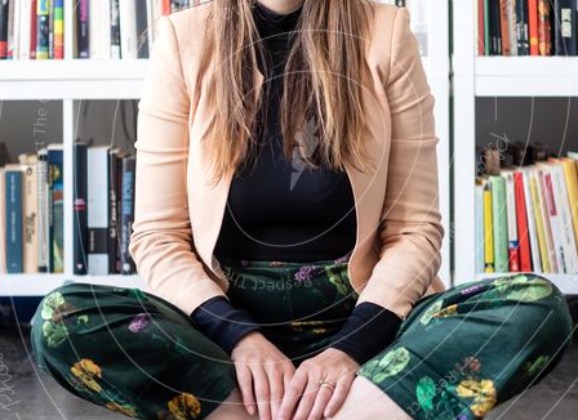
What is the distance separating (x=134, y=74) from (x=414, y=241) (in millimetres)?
868

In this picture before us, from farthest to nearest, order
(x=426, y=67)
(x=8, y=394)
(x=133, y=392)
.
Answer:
(x=426, y=67)
(x=8, y=394)
(x=133, y=392)

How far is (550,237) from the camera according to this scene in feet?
7.21

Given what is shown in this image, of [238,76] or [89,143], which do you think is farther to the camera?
[89,143]

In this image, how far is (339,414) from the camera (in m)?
1.36

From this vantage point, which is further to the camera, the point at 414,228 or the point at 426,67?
the point at 426,67

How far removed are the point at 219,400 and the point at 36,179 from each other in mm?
970

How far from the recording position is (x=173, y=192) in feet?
4.82

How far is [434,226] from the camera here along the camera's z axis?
4.82ft

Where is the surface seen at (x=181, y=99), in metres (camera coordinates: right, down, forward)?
(-0.13, -0.13, 1.47)

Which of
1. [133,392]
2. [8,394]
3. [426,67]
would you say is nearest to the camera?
[133,392]

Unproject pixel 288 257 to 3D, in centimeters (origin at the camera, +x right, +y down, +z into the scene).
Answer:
(0, 6, 147)

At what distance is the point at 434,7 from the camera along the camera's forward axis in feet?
7.12

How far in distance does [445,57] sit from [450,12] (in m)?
0.08

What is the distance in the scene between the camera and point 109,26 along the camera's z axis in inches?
85.8

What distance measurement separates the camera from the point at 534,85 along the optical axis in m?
2.15

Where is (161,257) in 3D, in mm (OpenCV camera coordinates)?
(-147, 54, 1441)

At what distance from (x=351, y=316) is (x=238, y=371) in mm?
146

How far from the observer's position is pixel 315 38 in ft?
4.77

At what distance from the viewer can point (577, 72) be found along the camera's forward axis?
7.03 ft

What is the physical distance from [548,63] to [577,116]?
374 millimetres

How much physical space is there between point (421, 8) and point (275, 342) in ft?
3.01

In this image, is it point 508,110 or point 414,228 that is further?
point 508,110
